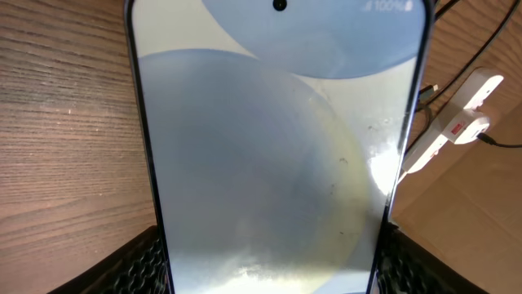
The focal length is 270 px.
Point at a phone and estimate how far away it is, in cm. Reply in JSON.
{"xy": [276, 81], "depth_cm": 6.2}
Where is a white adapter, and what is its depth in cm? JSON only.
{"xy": [459, 122], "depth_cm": 40.0}
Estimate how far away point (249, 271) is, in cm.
9.3
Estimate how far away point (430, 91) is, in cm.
35.1
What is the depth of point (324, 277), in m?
0.095
